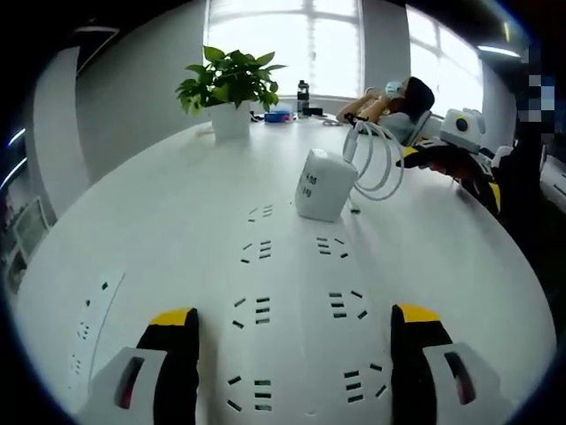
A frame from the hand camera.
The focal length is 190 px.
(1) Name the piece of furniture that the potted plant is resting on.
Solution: The potted plant is on the white table.
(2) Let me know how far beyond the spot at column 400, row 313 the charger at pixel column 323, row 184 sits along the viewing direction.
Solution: 5.7 cm
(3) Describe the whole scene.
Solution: A gripper with black and yellow fingers is positioned over a white power strip on a white table, with a white charger and coiled cable at the strip's far end. A leafy plant in a white pot, a dark bottle and some small items sit farther back on the table. Behind them, a person wearing a face mask leans back in a chair near bright windows, and another gripper-like device is visible on the right.
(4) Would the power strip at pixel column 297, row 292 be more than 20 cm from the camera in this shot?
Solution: No
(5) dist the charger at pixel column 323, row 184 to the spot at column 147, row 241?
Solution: 20.3 cm
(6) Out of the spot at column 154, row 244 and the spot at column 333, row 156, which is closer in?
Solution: The spot at column 333, row 156
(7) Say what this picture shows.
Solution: A wide-angle view from a gripper shows a white power strip with a white charger and cable plugged into it on a white table, with a potted plant and a person in the background.
